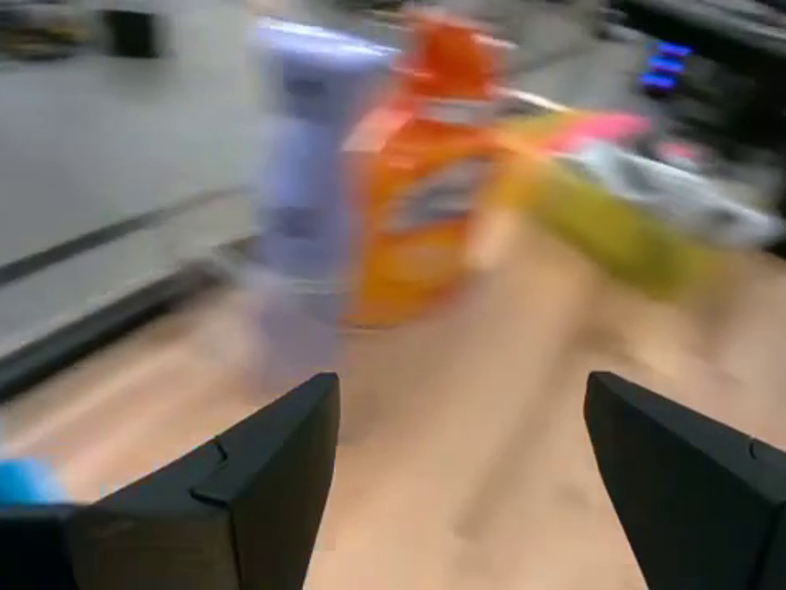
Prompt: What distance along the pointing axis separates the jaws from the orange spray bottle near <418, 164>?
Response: Around 213 millimetres

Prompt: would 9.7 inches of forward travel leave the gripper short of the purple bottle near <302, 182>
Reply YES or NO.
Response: NO

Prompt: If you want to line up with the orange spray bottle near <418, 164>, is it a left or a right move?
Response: Left

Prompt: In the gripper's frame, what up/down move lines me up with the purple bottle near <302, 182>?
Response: Up by 26 millimetres

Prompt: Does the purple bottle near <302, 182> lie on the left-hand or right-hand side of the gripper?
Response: Left

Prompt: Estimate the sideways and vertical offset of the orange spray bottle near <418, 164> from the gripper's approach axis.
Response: Left by 11 millimetres, up by 24 millimetres

